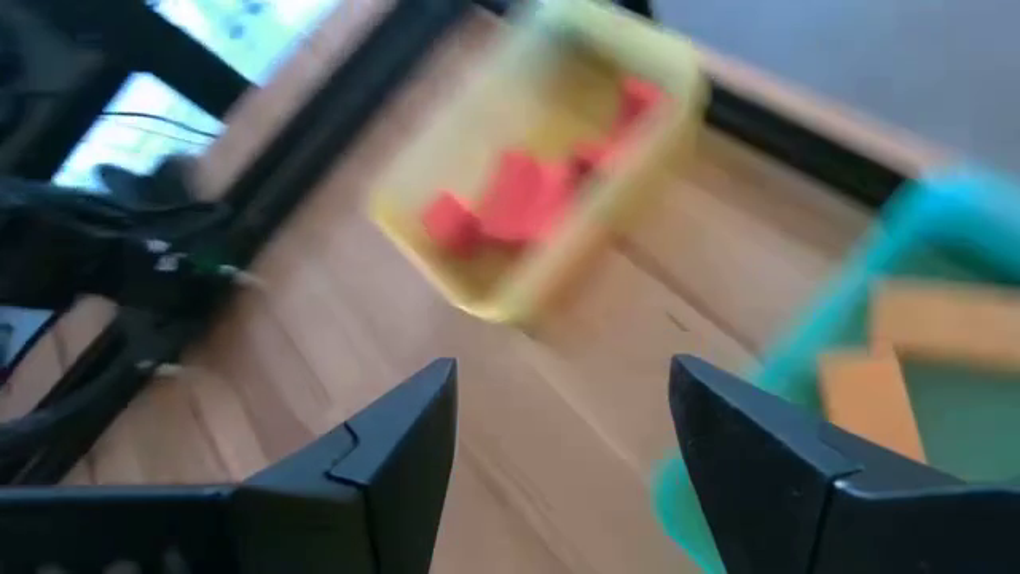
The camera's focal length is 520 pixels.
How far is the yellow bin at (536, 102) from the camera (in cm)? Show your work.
Actual size ≈ 13.8 cm
Edge pixels: (466, 86), (629, 222)
Size in the image = √((629 − 466)² + (222 − 86)²) = 212 px
Depth = focal length × actual size ÷ size in the image = 520 × 13.8 ÷ 212 = 33.8 cm
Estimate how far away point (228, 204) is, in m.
0.462
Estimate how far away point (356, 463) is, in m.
0.063
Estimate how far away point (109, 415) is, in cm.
46.6
